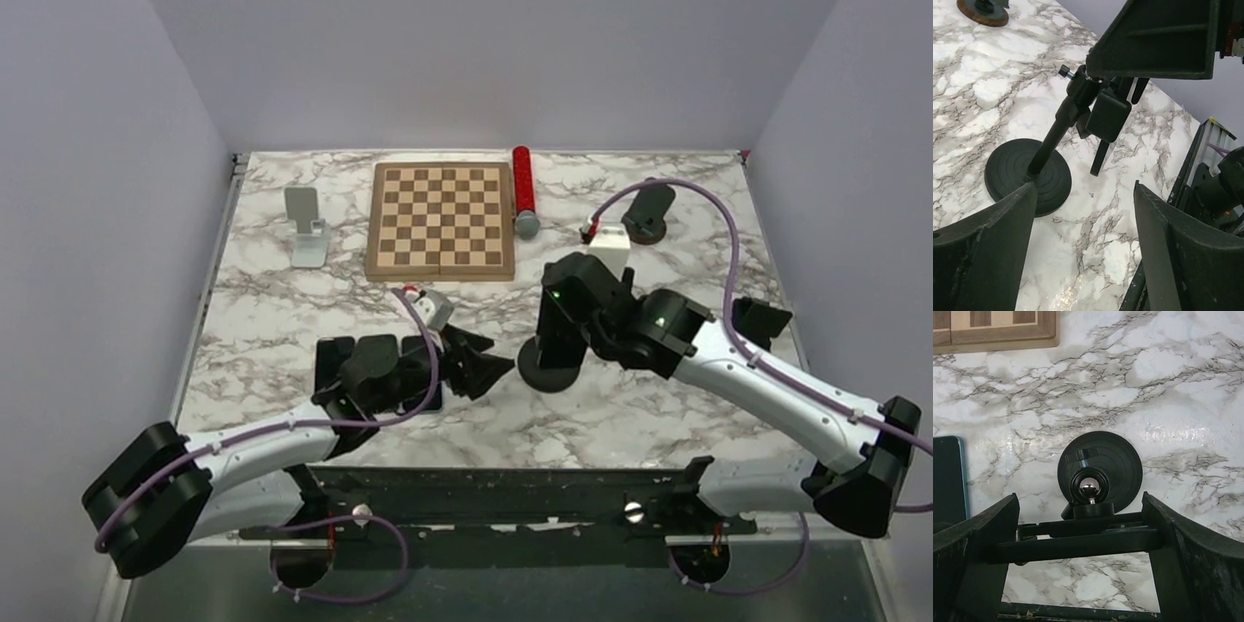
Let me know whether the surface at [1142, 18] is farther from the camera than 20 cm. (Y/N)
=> N
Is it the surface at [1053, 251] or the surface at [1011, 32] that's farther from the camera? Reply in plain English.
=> The surface at [1011, 32] is further.
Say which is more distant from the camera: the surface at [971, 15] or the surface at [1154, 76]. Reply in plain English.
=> The surface at [971, 15], it's more distant.
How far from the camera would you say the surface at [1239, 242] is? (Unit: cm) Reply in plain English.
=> Approximately 6.5 cm.
